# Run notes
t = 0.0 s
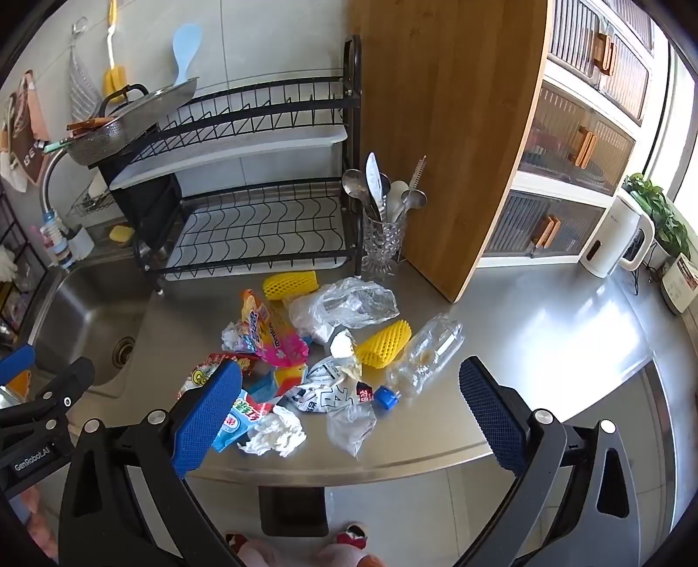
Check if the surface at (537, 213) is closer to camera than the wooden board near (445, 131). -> no
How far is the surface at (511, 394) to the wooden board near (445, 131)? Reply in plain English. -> Straight-line distance, the surface at (511, 394) to the wooden board near (445, 131): 33.8 centimetres.
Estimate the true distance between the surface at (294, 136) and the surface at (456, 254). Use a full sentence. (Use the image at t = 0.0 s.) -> distance from the surface at (294, 136) to the surface at (456, 254) is roughly 28.8 centimetres
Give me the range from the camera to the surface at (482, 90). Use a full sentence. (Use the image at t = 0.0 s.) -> The surface at (482, 90) sits 22.0 centimetres from the camera.
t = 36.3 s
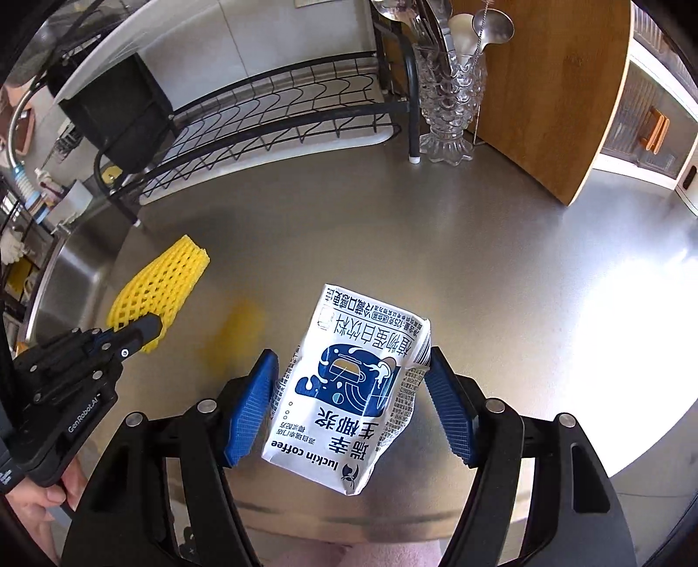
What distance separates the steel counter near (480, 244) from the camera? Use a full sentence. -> The picture puts the steel counter near (480, 244) at a depth of 20.4 centimetres.
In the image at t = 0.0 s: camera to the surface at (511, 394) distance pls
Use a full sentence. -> Along the camera's viewing axis, the surface at (511, 394) is 7.7 centimetres out.
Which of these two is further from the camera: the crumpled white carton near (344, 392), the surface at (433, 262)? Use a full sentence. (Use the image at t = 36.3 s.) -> As for the crumpled white carton near (344, 392) and the surface at (433, 262), the farther away is the surface at (433, 262).
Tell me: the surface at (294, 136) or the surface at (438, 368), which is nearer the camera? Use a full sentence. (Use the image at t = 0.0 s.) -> Of the surface at (294, 136) and the surface at (438, 368), the shallower in depth is the surface at (294, 136).
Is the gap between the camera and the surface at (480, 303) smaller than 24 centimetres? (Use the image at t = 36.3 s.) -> yes
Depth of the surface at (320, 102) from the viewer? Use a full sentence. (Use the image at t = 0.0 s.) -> Along the camera's viewing axis, the surface at (320, 102) is 24.1 centimetres out.
